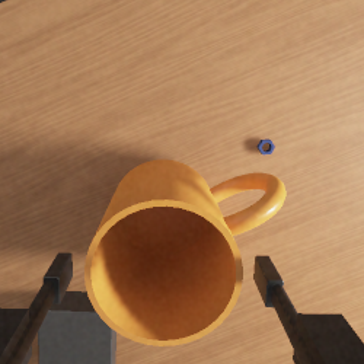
Operator: In this picture, how far from the camera is the box at (75, 347)? Measure in mm.
Robot: 241 mm
Operator: Camera distance of the spot at (232, 331)? Measure in mm.
Robot: 273 mm
Operator: Could you estimate how far the nut at (270, 150) is from the camera? Measure in mm.
Robot: 233 mm
Operator: What's the distance to the mug at (172, 252) from the camera position? Measure in mm.
Robot: 249 mm
Operator: From the camera, how far is the spot at (101, 156)? Measure in mm.
Robot: 232 mm
Operator: Give me the range from the camera to the spot at (147, 283). Measure in mm.
Robot: 211 mm
Operator: Compute the depth of the spot at (167, 268) in camera coordinates. Measure in mm.
Robot: 231 mm
